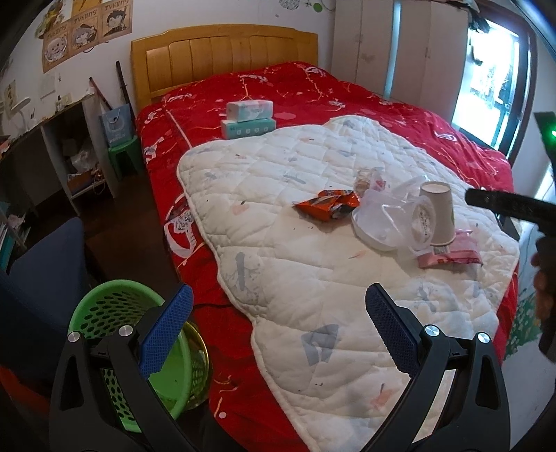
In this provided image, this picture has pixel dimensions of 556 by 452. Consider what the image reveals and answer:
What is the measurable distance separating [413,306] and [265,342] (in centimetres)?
17.7

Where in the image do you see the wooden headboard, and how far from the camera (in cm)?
[222,52], 128.3 cm

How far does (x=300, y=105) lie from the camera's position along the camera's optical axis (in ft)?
3.13

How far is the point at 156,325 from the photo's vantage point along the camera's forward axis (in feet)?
0.23

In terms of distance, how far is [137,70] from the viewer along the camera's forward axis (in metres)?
1.00

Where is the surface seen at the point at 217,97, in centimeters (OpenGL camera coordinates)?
(-36.5, 74.7, -106.3)

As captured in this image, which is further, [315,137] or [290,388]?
[315,137]

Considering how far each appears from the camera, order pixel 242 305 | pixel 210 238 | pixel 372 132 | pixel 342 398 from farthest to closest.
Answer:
1. pixel 372 132
2. pixel 210 238
3. pixel 242 305
4. pixel 342 398

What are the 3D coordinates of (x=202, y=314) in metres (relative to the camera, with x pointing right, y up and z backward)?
(-0.119, -0.138, -0.296)

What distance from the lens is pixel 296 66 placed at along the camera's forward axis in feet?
4.78

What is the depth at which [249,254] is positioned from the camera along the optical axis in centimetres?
26.7

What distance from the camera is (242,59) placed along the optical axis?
1.40 m

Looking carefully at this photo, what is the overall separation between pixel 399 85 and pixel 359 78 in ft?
1.52

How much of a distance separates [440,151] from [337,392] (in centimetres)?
93.5

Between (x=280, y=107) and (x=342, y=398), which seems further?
(x=280, y=107)

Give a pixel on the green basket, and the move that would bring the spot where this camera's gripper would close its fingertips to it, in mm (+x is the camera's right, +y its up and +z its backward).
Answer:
[114,313], offset (-345, -151, -191)

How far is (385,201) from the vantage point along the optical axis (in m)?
0.30

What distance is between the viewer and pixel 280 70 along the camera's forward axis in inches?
56.30

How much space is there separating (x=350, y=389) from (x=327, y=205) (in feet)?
0.77
